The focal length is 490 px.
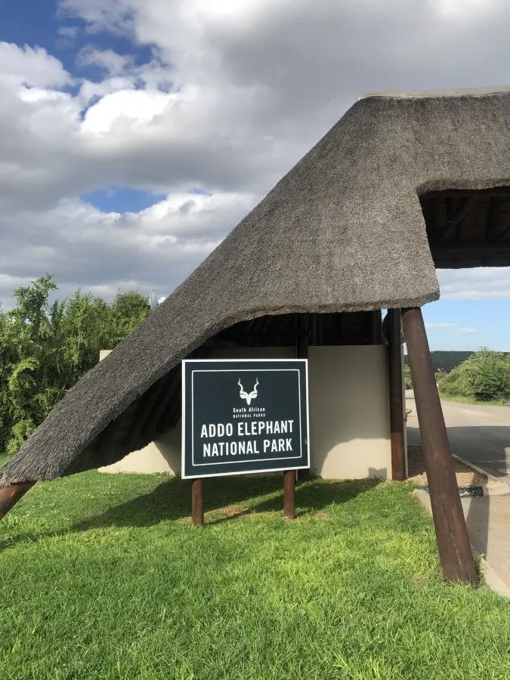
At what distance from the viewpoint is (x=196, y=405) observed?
5.82 m

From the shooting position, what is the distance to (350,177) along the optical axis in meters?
6.47

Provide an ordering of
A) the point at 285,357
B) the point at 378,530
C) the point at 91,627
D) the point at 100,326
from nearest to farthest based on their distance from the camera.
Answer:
1. the point at 91,627
2. the point at 378,530
3. the point at 285,357
4. the point at 100,326

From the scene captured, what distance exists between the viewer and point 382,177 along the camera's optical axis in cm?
624

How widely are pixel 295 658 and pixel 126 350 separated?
4.27 m

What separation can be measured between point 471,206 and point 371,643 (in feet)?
24.2

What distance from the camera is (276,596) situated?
3.95 metres

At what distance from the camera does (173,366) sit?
5500 millimetres

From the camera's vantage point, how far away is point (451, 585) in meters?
4.11

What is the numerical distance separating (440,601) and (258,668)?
5.28ft

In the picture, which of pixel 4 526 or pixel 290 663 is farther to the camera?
pixel 4 526

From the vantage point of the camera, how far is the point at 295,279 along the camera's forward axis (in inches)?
225

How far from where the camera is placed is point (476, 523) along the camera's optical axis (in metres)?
5.95

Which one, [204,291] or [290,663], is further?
[204,291]

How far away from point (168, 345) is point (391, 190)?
3.29m

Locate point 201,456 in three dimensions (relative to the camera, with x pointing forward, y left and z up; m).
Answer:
(5.79, 0.63, -1.37)

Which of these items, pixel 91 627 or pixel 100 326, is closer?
pixel 91 627

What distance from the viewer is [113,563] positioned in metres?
4.82

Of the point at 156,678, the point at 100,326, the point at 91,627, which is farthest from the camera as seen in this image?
the point at 100,326

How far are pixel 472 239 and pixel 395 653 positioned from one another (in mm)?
8915

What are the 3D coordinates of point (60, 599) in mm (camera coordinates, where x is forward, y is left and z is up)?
(4012, 1589, -2116)

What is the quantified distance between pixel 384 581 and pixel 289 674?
1.54 meters

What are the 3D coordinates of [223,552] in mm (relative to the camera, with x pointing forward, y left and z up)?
(5043, 325, -2180)
